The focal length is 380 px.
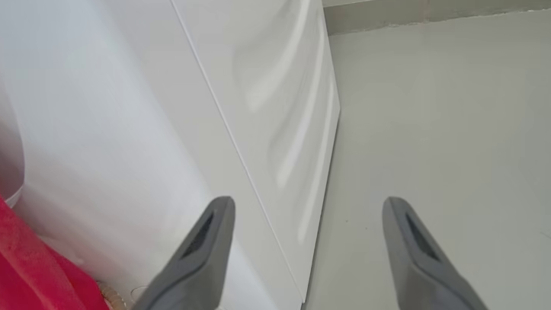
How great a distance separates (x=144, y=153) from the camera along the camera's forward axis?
215 mm

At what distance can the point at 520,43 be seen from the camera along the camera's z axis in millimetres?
682

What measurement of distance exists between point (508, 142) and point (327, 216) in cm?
28.3

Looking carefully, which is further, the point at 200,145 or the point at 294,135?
the point at 294,135

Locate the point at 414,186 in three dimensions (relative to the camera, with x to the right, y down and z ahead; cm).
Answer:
(19.3, 4.4, 51.3)

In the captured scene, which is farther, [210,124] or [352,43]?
[352,43]

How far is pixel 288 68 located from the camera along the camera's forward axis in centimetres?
38.6

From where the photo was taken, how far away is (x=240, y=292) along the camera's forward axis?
0.32 m

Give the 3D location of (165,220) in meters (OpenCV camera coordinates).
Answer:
(-0.074, 0.045, 0.260)

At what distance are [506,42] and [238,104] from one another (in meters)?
0.66

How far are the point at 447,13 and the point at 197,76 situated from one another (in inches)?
31.24

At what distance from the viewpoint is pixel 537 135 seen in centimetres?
51.2

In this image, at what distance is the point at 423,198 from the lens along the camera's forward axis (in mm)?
494

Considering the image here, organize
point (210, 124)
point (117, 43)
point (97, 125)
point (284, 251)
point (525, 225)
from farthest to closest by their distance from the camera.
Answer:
1. point (525, 225)
2. point (284, 251)
3. point (210, 124)
4. point (97, 125)
5. point (117, 43)

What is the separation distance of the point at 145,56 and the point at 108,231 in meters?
0.16

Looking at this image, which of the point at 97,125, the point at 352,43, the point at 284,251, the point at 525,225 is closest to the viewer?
the point at 97,125

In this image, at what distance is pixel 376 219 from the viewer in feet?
1.61

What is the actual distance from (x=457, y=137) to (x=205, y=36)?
457mm

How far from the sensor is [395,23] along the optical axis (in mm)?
857

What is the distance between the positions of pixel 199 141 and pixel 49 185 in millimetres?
119

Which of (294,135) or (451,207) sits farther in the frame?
(451,207)

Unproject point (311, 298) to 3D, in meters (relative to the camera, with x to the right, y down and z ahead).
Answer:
(0.042, 0.167, 0.438)

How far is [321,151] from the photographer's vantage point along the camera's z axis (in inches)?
20.68
